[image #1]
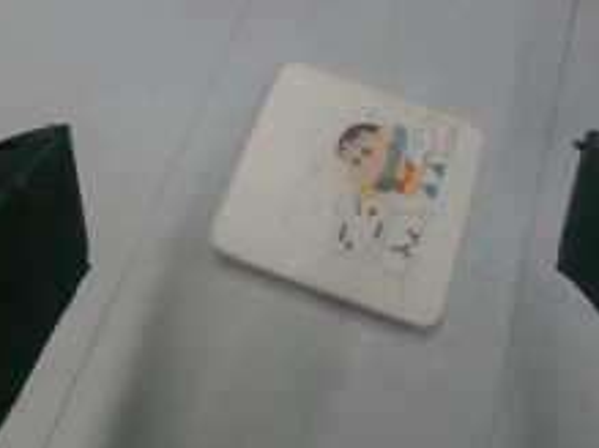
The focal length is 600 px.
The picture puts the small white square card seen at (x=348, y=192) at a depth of 15.3 cm.
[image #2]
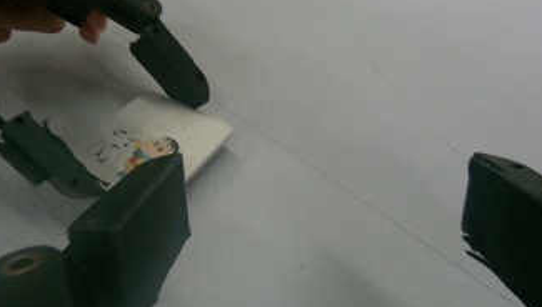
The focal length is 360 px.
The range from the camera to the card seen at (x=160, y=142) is 16.8 cm.
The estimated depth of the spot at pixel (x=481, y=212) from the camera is 8.7 cm.
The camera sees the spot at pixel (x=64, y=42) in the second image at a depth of 24.1 cm.
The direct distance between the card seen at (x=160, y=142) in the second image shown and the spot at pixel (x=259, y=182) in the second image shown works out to 4.8 cm.
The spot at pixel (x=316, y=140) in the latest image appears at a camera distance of 18.2 cm.
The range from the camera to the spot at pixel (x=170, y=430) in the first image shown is 12.9 cm.
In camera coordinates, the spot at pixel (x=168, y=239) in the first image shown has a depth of 14.4 cm.
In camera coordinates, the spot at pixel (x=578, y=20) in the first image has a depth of 18.3 cm.
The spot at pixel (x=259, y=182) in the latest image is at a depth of 16.7 cm.
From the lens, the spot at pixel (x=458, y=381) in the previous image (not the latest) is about 14.0 cm away.
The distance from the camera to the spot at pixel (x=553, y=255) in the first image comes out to 15.5 cm.
